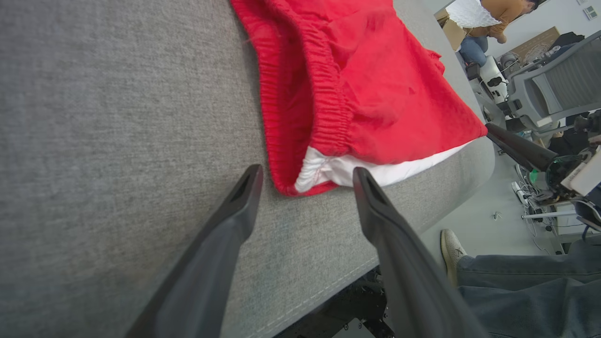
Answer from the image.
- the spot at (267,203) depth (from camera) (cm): 11.5
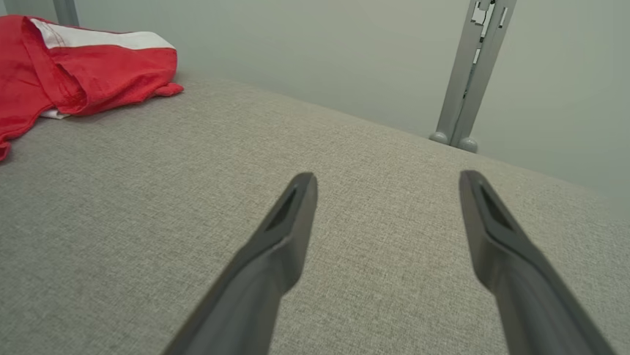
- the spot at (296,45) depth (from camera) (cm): 69.2
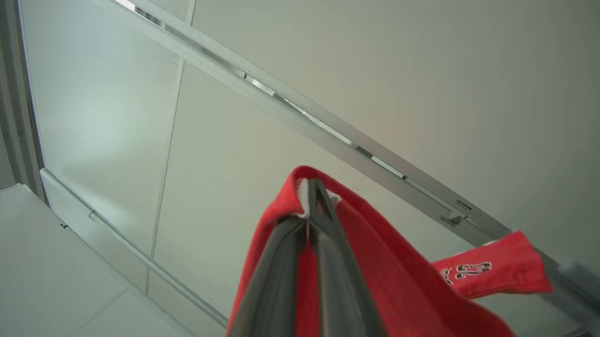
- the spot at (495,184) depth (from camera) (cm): 37.6
